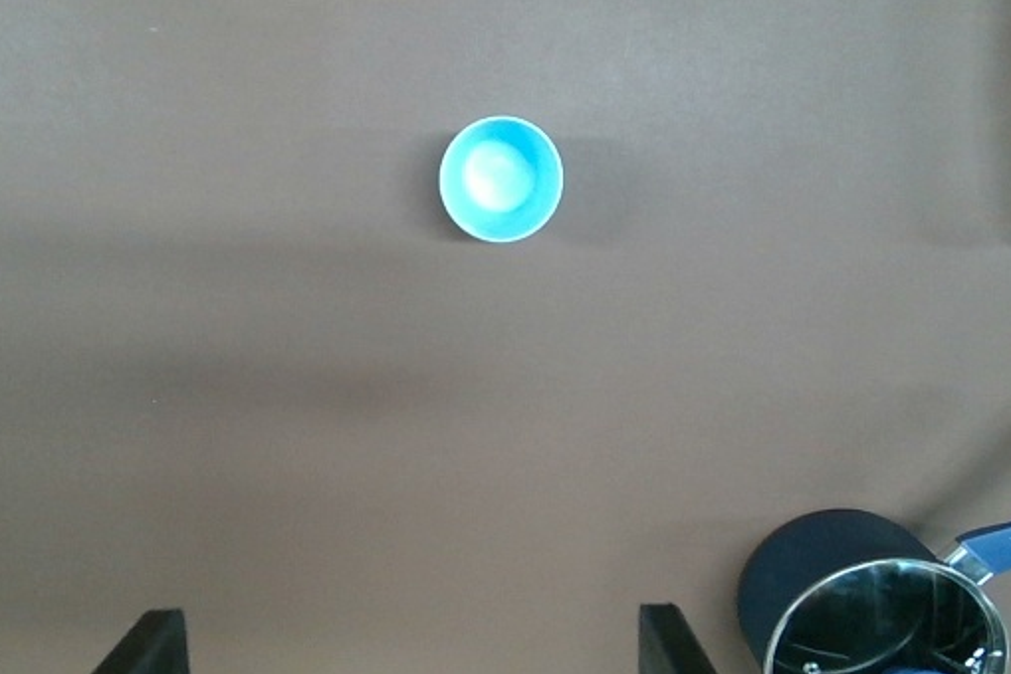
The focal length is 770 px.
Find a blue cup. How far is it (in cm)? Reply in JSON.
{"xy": [504, 165], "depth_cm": 53.9}
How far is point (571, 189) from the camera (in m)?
0.55
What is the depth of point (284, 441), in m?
0.61
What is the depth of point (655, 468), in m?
0.60
